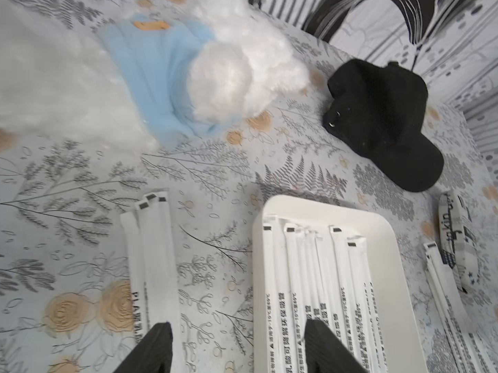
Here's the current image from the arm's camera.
Compared with the fingertips, the shallow white tray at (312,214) sits off to the side by 3.7 inches to the right.
For the fingertips to be even with the shallow white tray, the arm must advance 7.0 inches.
